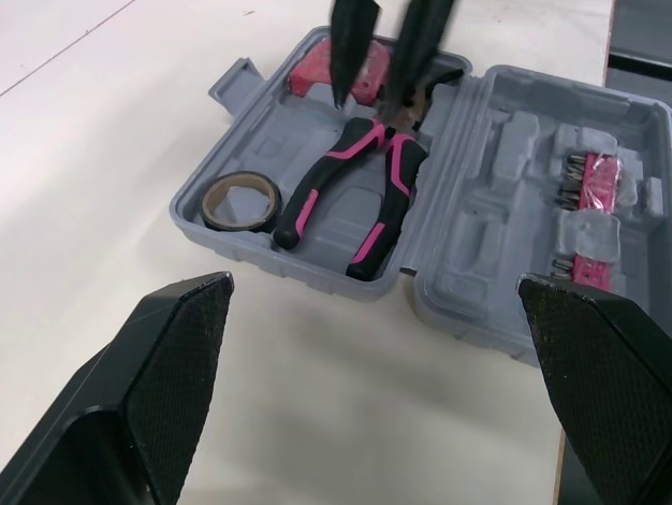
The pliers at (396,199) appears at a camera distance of 219 mm.
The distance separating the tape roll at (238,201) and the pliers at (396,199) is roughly 85 mm.
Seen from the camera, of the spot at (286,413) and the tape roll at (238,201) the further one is the tape roll at (238,201).
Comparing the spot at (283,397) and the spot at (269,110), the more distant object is the spot at (269,110).
